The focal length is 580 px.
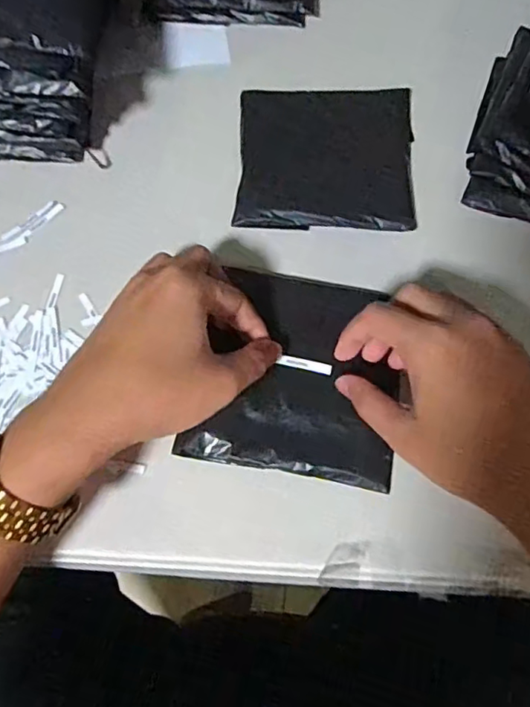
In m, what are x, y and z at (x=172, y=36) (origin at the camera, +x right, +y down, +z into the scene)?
(-0.077, -0.267, 0.482)

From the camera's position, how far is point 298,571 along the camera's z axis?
1.156 ft

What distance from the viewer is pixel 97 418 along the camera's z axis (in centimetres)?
27.9

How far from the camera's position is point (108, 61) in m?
0.47

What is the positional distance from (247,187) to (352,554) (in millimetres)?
259

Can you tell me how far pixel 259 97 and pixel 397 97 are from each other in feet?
0.36

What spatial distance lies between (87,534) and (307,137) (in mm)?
319

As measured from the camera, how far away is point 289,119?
1.461 feet

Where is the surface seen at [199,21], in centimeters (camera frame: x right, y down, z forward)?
(-5.6, -28.4, 48.9)

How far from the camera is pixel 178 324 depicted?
0.31m

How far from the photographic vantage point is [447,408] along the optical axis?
0.946 ft

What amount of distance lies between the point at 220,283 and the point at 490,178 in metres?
0.22

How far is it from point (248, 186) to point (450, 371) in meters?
0.21

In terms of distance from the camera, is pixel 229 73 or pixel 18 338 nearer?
pixel 18 338

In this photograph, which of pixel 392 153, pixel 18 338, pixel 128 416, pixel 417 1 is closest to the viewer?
pixel 128 416

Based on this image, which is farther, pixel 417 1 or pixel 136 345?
pixel 417 1

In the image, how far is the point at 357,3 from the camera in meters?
0.57

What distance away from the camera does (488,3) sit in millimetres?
553

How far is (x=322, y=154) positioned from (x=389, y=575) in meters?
0.30

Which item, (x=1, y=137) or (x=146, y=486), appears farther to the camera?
(x=1, y=137)

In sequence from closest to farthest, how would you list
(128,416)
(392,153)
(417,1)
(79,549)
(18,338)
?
(128,416)
(79,549)
(18,338)
(392,153)
(417,1)

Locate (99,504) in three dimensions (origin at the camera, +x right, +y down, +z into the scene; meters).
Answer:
(-0.098, 0.090, 0.357)

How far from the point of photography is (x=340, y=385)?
0.35 m
